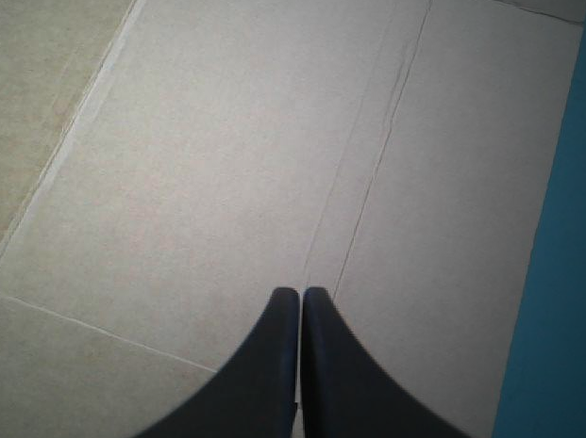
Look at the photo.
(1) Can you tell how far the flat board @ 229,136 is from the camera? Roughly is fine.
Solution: 11 in
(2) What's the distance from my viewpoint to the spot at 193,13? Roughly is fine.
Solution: 12 in
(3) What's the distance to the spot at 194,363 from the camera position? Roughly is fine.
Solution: 10 in
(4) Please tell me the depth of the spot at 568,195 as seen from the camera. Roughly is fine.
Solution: 11 in
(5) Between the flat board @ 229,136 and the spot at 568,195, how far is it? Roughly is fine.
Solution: 8 in
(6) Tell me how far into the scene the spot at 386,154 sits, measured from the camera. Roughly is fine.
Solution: 11 in
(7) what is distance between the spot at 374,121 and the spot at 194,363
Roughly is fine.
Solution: 7 in
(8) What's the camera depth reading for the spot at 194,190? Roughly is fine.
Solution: 11 in
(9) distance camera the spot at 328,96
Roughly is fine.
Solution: 11 in
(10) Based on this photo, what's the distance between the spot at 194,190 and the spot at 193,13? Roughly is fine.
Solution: 5 in
